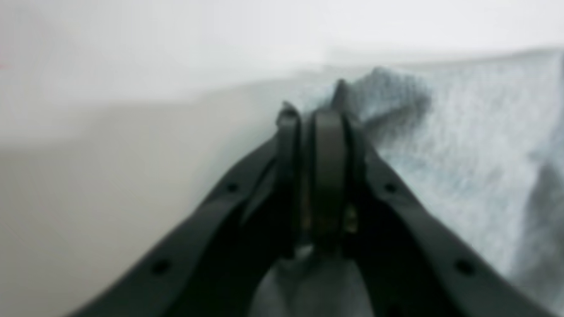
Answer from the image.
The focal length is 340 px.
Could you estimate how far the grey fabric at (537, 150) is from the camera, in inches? About 5.1 in.
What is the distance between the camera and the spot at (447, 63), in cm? It's roughly 13.3 cm from the lens.
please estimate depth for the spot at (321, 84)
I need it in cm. The camera is 13.1 cm from the spot at (321, 84).
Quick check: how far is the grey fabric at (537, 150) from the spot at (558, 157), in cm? Roughly 1.0 cm in a straight line.
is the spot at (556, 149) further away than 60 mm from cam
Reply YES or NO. YES.
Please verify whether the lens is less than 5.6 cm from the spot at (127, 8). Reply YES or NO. NO.
